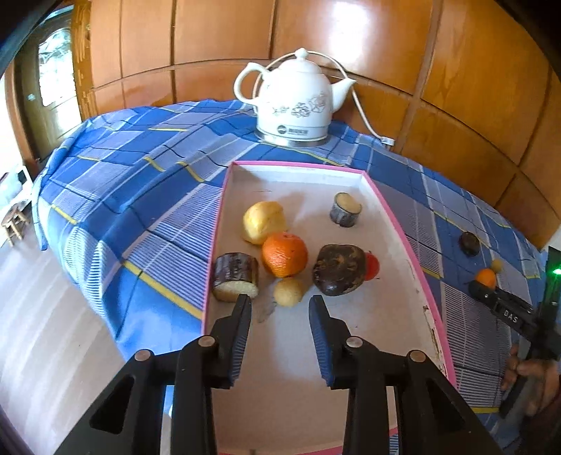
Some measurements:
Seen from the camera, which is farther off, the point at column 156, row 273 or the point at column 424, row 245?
point at column 424, row 245
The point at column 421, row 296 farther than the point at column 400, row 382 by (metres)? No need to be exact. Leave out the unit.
0.11
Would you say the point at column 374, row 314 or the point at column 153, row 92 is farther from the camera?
point at column 153, row 92
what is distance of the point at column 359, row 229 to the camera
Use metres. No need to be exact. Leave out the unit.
0.24
